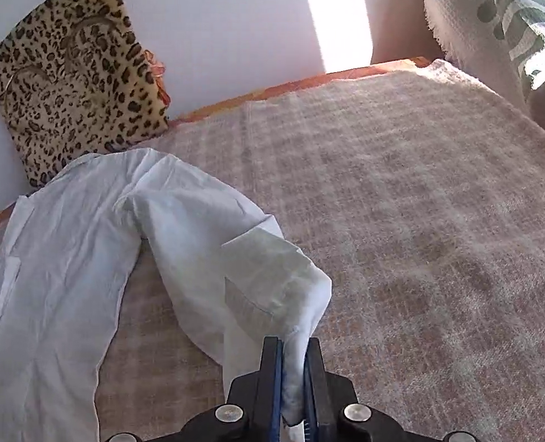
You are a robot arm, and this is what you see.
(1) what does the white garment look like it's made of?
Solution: It looks like a light woven fabric, maybe cotton.
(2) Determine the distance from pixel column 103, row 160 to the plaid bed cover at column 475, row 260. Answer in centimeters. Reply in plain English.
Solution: Straight line: 54.9 cm.
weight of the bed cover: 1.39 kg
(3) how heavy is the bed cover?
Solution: The bed cover weighs 1.39 kg.
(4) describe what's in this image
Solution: A black gripper is pinching the sleeve cuff of a white long-sleeved garment laid on a plaid-covered bed, with a leopard print item behind it.
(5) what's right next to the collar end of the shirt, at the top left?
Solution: a leopard print bag or cushion
